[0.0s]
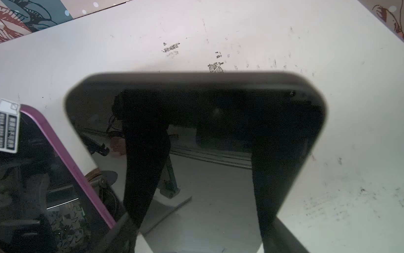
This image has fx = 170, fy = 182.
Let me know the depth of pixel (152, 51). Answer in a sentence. The camera sees pixel (152, 51) at a depth of 27.5 centimetres.
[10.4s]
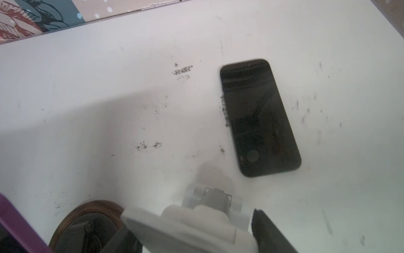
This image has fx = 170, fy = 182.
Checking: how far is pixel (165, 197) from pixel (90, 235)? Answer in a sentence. From pixel (165, 197) to pixel (90, 235) it is 7.9 centimetres.
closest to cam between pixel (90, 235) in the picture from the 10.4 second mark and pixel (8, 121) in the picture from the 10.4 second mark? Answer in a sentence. In the comparison between pixel (90, 235) in the picture from the 10.4 second mark and pixel (8, 121) in the picture from the 10.4 second mark, the closer to the camera is pixel (90, 235) in the picture from the 10.4 second mark.
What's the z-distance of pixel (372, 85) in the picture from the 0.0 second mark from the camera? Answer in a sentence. The photo places pixel (372, 85) in the picture from the 0.0 second mark at a depth of 23.0 centimetres.
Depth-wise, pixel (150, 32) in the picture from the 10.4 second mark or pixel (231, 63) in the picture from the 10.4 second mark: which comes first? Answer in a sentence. The nearer to the camera, of pixel (150, 32) in the picture from the 10.4 second mark and pixel (231, 63) in the picture from the 10.4 second mark, is pixel (231, 63) in the picture from the 10.4 second mark.
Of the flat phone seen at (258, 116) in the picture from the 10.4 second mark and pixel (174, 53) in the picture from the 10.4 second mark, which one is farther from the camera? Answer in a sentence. For pixel (174, 53) in the picture from the 10.4 second mark versus the flat phone seen at (258, 116) in the picture from the 10.4 second mark, the deeper object is pixel (174, 53) in the picture from the 10.4 second mark.
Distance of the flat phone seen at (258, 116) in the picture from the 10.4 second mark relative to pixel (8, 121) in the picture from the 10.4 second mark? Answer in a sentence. Measured in 3D, the distance from pixel (8, 121) in the picture from the 10.4 second mark to the flat phone seen at (258, 116) in the picture from the 10.4 second mark is 35.9 centimetres.
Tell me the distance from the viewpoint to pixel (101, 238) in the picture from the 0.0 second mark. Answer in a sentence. From where the picture was taken, pixel (101, 238) in the picture from the 0.0 second mark is about 13.3 centimetres away.
